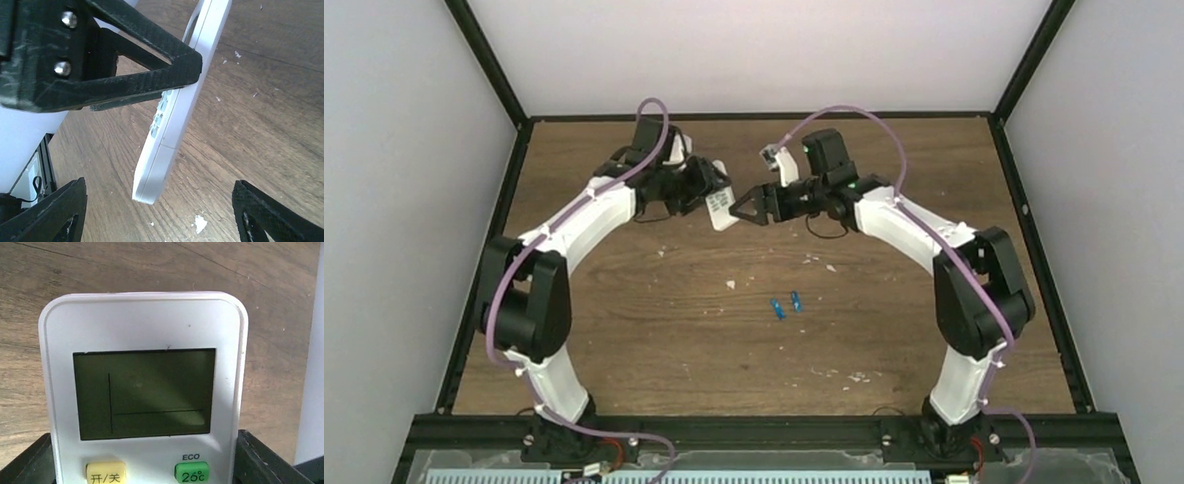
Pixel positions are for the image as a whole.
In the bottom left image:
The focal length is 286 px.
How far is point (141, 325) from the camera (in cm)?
7.0
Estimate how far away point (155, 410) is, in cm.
7.6
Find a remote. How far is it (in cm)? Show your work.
Pixel: (144, 385)
Opposite edges: (47, 404), (240, 404)
Size in pixels = 240 - 47 = 193 px
Real size ≈ 5.2 cm
Distance from the camera = focal length * real size / size in pixels = 286 * 5.2 / 193 = 7.7 cm
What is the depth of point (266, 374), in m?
0.493
